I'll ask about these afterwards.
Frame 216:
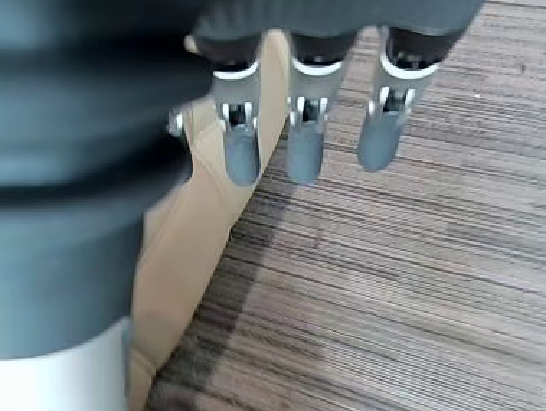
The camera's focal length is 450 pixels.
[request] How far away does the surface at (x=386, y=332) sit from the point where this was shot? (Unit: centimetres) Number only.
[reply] 52.7
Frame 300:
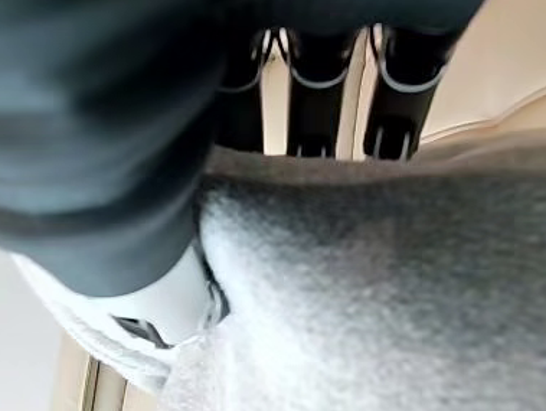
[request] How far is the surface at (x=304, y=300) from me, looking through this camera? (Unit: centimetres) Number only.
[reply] 9.2
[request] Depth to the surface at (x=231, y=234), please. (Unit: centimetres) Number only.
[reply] 9.2
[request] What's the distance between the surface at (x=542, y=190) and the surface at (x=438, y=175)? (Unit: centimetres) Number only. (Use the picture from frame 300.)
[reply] 1.6
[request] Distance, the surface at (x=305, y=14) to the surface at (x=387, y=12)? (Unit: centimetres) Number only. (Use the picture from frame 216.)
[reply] 1.5
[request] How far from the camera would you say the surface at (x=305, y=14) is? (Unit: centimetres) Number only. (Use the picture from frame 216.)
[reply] 8.4
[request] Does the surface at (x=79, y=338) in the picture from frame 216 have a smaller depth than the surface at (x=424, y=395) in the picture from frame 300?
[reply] Yes
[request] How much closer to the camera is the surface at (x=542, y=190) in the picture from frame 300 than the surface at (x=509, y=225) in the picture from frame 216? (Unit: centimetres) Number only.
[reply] 52.2
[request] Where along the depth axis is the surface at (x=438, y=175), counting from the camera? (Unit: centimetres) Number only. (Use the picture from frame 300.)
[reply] 9.0
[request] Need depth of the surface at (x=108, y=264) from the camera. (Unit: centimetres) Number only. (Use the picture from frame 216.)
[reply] 6.6
